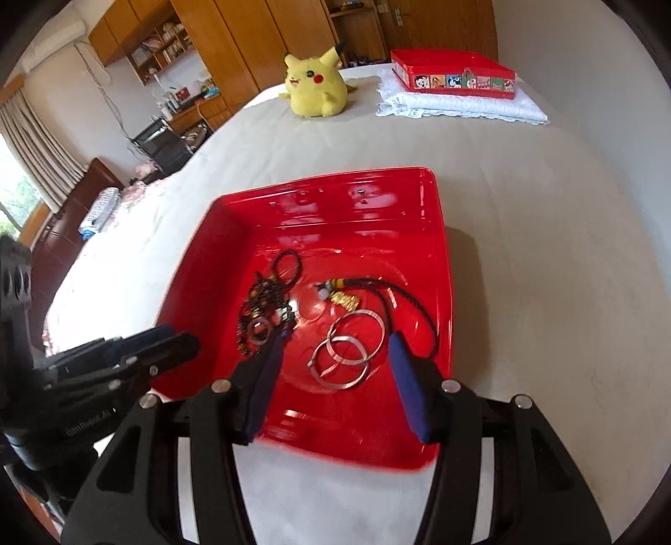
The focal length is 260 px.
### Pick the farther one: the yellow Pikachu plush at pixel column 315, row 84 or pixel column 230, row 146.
Pixel column 230, row 146.

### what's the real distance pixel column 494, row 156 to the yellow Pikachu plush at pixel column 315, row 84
Roughly 345 millimeters.

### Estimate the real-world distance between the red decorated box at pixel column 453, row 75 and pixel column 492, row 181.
Roughly 281 millimeters.

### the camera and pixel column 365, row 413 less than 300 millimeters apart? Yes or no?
Yes.

